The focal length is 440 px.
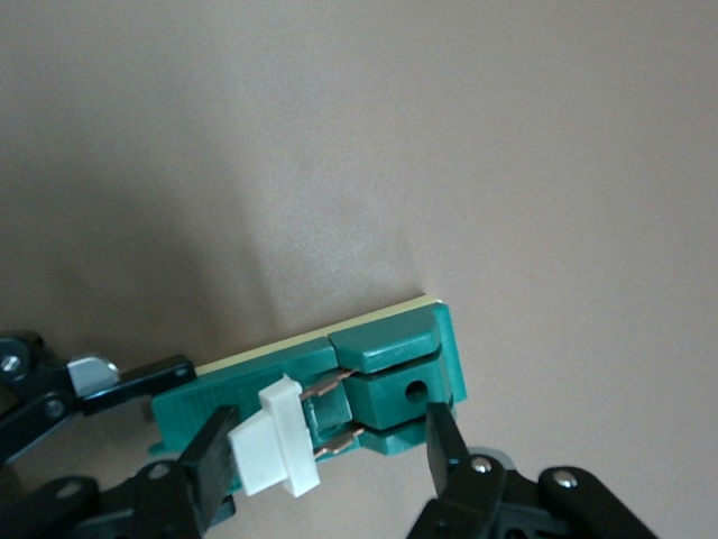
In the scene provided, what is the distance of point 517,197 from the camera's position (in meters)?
0.213

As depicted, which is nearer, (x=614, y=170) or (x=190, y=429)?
(x=190, y=429)

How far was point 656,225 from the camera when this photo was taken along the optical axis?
23.7cm

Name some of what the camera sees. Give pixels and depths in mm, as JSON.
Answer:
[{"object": "load switch", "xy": [387, 364], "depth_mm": 152}, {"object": "raised white lever", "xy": [272, 441], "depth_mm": 141}]

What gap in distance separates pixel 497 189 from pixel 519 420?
11.9 centimetres

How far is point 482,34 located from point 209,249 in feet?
0.524

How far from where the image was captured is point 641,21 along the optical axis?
0.225m

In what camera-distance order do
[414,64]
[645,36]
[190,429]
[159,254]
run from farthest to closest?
1. [645,36]
2. [414,64]
3. [159,254]
4. [190,429]

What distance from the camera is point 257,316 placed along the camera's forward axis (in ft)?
0.607

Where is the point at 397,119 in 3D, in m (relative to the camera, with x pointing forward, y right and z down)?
(0.195, 0.016, -0.068)

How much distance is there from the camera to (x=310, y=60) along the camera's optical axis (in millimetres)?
184

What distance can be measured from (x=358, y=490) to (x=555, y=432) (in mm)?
109

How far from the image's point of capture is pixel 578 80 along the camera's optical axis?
21.8 cm

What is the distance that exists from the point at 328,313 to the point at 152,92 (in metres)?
0.114

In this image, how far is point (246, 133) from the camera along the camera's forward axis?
0.588ft

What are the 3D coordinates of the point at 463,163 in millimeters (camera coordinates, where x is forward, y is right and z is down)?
(205, 48, -51)

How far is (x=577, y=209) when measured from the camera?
223 millimetres
